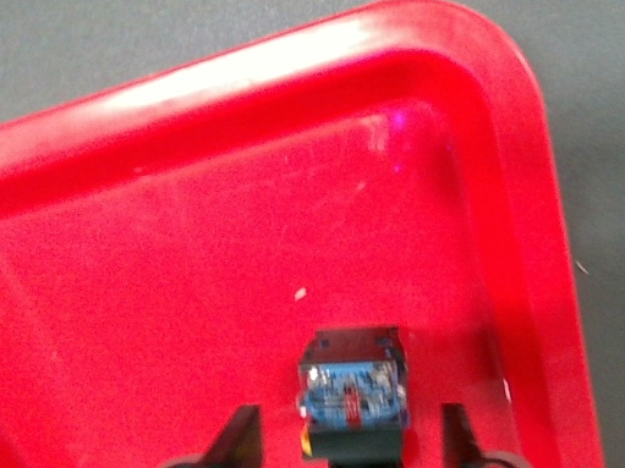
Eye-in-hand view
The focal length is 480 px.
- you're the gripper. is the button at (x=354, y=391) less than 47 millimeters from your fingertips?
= yes
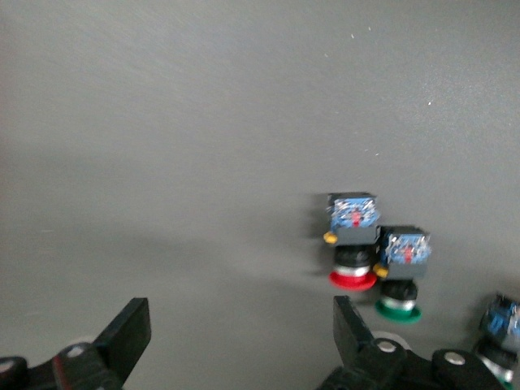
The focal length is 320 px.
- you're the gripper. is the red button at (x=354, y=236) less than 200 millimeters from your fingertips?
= yes
